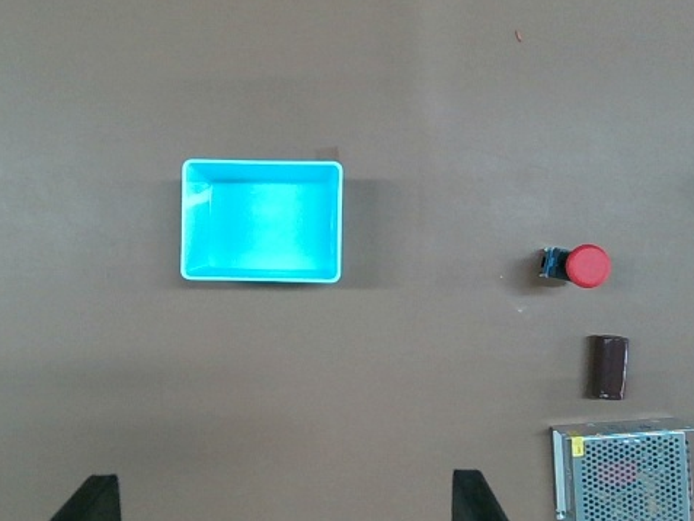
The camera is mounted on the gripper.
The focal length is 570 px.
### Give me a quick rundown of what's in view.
A bright cyan tray sits empty on a plain grey-brown surface. Off to the right are a red push button, a dark cylindrical object and a metal box with a perforated cover that's partly cut off. Two dark gripper fingers show at the bottom edge.

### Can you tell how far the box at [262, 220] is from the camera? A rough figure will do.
23 inches

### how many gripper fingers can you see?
Two gripper fingers are visible.

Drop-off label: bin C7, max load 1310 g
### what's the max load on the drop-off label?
The max load is 1310 g.

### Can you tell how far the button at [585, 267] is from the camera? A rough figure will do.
20 inches

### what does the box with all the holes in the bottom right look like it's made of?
Metal, by the look of it.

